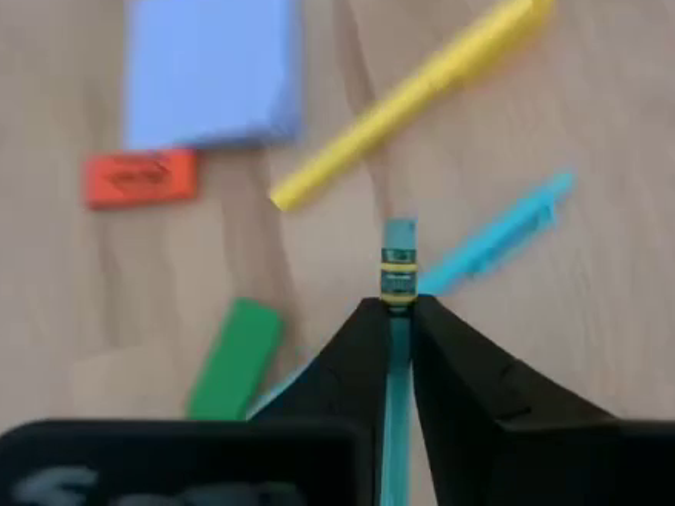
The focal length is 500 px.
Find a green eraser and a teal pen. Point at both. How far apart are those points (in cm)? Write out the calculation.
Green eraser: pixel (246, 342), depth ≈ 17.8 cm
Teal pen: pixel (486, 251), depth ≈ 17.4 cm
Offset in the image plane ≈ 9.1 cm
Depth offset = 17.8 − 17.4 = 0.4 cm
Total distance = √(offset in the image plane² + depth offset²) = √(9.1² + 0.4²) = 9.1 cm
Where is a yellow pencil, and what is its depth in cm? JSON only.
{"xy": [520, 13], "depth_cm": 18.6}
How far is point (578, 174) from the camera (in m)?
0.178
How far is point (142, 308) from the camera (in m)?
0.191
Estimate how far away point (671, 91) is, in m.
0.180
